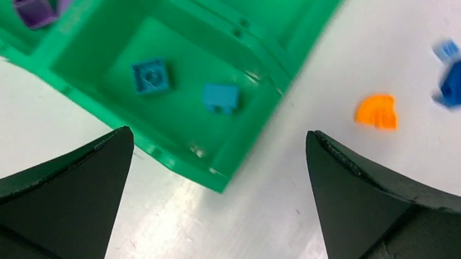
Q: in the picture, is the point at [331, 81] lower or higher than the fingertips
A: Higher.
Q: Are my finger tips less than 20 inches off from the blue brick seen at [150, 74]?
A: Yes.
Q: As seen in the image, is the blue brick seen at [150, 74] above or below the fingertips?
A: Above.
